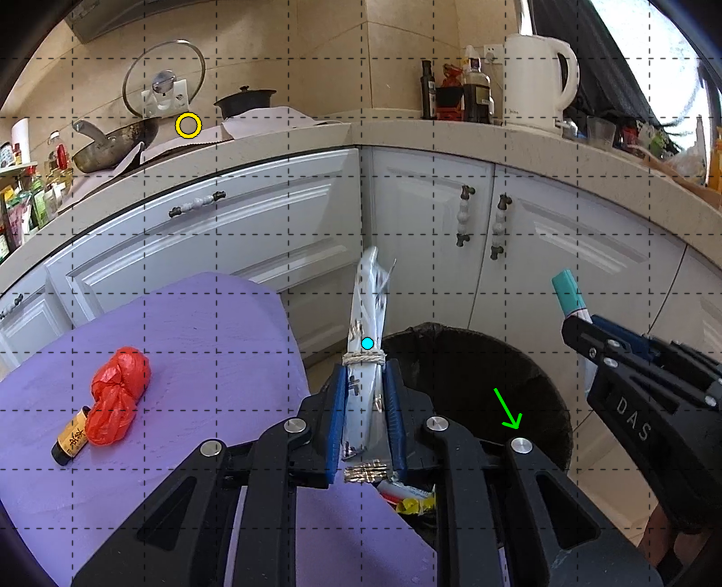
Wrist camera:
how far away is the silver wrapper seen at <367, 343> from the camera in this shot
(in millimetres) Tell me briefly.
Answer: 123 mm or so.
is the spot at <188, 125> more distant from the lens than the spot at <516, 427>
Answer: yes
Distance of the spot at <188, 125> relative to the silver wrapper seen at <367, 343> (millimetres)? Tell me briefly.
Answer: Straight line: 1136 mm.
